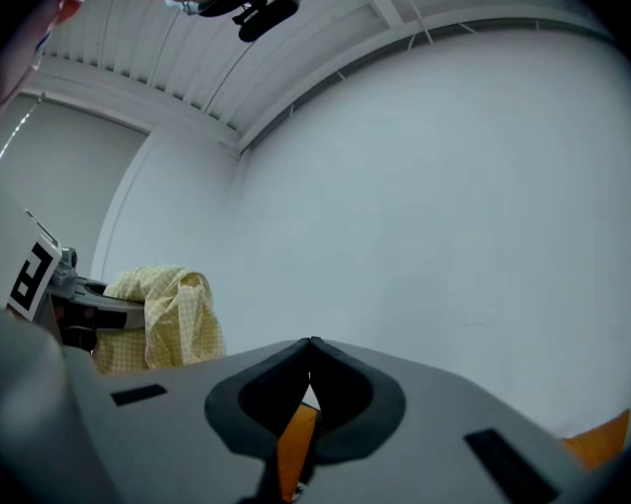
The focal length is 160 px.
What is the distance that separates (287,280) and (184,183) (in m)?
1.34

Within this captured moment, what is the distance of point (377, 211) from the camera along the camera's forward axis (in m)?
0.54

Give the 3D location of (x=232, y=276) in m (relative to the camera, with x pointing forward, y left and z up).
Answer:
(1.081, 0.587, -0.176)

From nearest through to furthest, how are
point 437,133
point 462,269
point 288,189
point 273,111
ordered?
point 462,269, point 437,133, point 288,189, point 273,111

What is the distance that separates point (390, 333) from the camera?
0.41m

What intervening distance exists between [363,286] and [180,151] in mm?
1863

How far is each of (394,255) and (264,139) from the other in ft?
5.71

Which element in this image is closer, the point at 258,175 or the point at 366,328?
the point at 366,328

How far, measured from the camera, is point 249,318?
2.762 feet

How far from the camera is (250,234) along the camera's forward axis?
1.05 meters

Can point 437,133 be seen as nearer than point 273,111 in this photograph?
Yes

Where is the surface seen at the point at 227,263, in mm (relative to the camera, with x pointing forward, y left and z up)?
(1189, 690, -92)

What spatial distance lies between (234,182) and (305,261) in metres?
1.33

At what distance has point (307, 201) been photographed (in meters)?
0.79

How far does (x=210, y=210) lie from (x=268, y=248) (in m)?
0.90

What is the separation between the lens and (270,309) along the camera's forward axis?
2.472 feet

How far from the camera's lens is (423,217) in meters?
0.44

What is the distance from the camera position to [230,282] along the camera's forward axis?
3.562 ft

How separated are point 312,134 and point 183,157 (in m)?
1.23

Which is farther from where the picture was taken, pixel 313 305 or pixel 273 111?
pixel 273 111

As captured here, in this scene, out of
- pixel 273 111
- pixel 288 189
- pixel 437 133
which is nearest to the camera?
pixel 437 133

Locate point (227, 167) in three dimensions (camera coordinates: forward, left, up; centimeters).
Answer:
(149.5, 92.6, 89.2)

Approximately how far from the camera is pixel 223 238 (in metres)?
1.34
